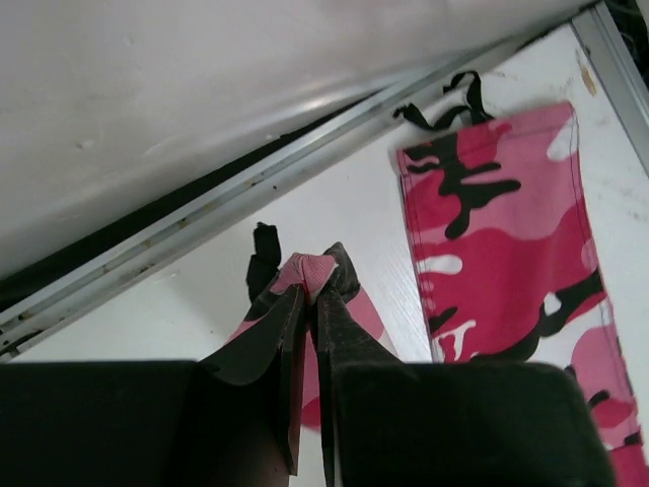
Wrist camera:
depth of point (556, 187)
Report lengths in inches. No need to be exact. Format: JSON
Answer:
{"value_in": 15}
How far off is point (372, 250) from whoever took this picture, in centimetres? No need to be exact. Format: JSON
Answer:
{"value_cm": 38}
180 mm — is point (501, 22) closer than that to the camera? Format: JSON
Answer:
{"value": false}
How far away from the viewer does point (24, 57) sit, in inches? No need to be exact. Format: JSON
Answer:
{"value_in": 5}
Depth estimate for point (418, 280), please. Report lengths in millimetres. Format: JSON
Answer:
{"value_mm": 383}
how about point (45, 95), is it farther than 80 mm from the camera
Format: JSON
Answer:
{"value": true}
